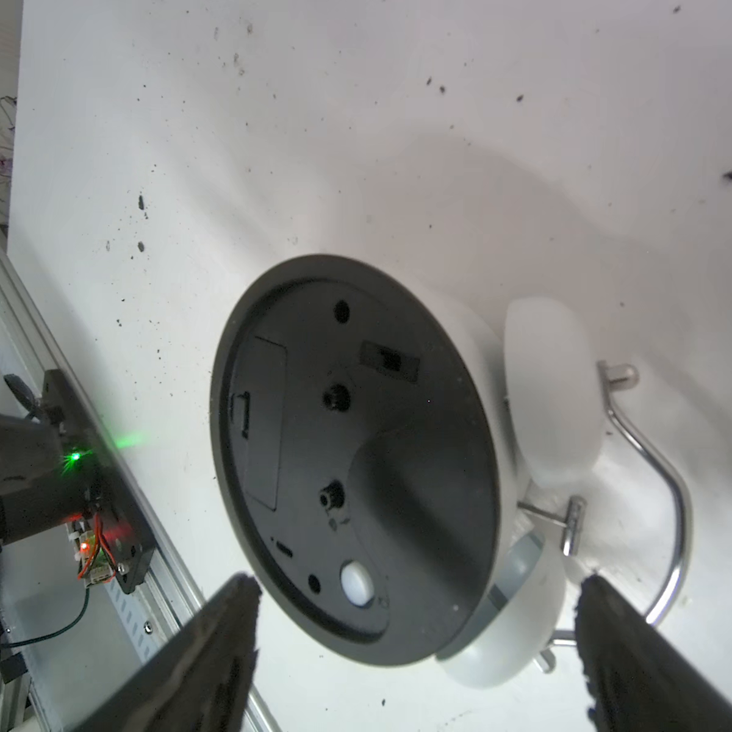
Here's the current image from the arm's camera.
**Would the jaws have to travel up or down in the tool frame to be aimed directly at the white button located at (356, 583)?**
down

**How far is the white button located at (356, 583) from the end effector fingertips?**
around 3.7 centimeters

